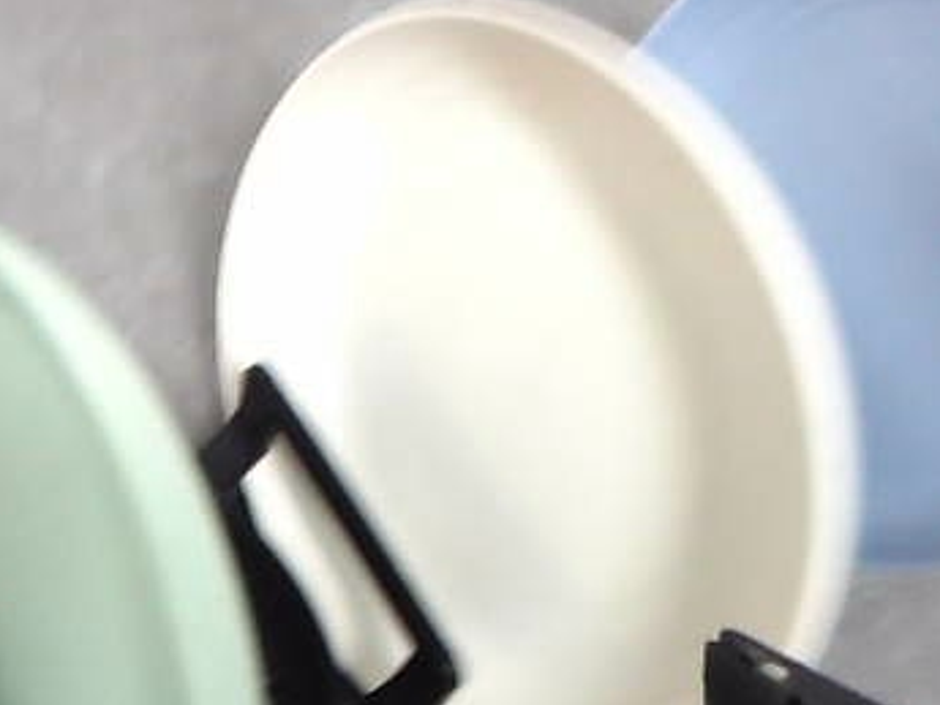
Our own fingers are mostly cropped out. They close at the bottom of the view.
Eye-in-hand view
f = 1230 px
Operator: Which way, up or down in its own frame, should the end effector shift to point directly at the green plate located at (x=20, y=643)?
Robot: It's down in the gripper's frame.
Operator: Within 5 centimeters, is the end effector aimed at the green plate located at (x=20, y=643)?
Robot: no
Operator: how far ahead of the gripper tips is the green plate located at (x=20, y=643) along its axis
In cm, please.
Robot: 13 centimeters along the approach axis.
